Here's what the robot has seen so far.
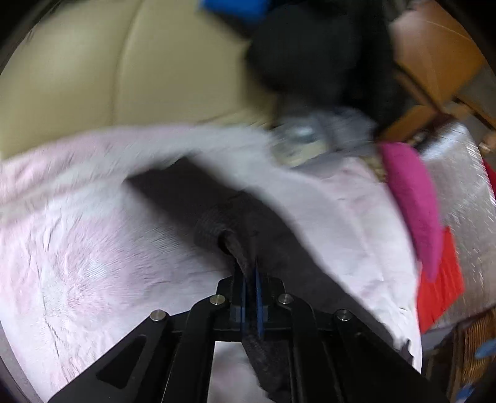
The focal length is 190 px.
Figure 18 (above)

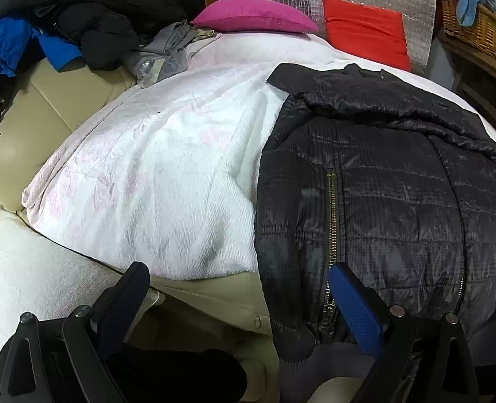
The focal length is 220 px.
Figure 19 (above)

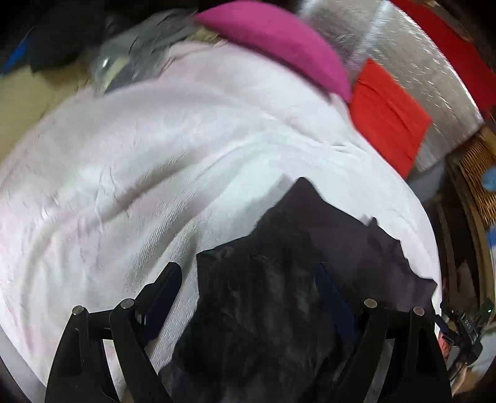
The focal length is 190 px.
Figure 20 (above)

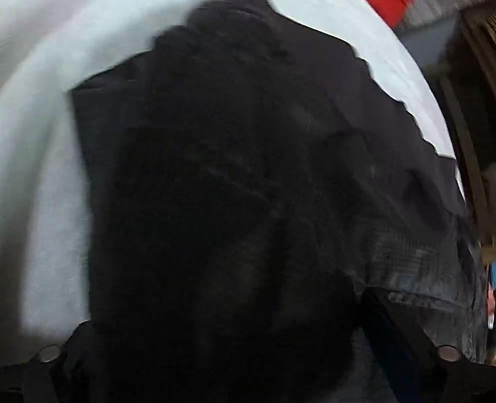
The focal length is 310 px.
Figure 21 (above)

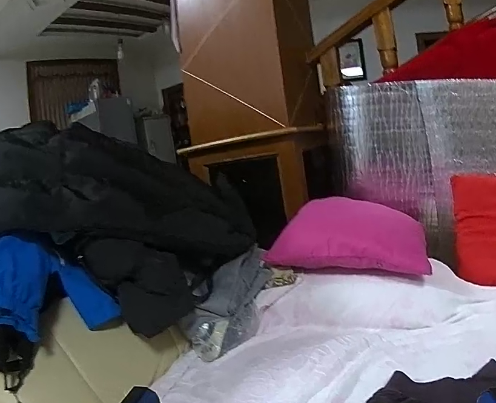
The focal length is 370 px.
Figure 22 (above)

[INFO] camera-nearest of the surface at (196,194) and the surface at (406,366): surface at (406,366)
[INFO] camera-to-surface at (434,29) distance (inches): 147
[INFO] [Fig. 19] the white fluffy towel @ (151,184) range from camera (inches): 10
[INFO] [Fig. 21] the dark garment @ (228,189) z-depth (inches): 4
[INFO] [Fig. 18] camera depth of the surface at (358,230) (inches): 15
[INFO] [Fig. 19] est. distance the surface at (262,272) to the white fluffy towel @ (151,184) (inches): 7
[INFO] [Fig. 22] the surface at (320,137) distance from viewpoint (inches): 50
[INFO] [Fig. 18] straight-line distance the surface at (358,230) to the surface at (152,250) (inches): 16
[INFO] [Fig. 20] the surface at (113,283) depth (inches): 5
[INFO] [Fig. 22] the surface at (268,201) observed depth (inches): 47
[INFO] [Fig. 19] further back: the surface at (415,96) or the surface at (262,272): surface at (415,96)
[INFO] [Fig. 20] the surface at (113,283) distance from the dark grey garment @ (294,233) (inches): 7
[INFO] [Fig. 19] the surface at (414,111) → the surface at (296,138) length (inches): 8
